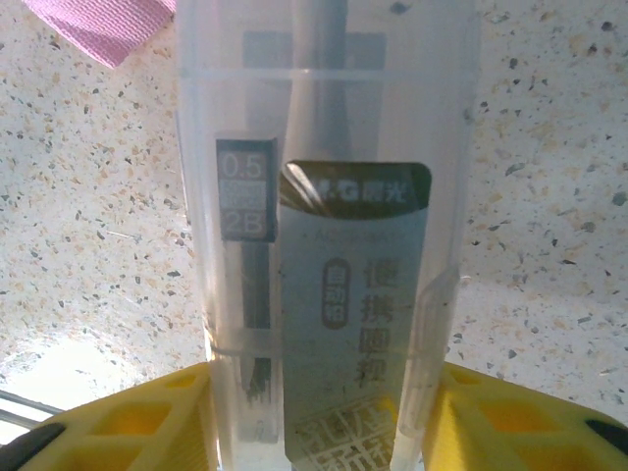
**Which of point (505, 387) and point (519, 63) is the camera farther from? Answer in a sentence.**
That's point (519, 63).

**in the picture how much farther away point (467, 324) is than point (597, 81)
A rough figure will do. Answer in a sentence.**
Point (467, 324) is farther by 0.03 m.

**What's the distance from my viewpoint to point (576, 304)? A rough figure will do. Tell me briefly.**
About 0.12 m from the camera.

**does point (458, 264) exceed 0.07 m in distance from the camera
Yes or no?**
Yes.

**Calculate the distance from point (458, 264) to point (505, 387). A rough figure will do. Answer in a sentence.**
It comes to 0.05 m.

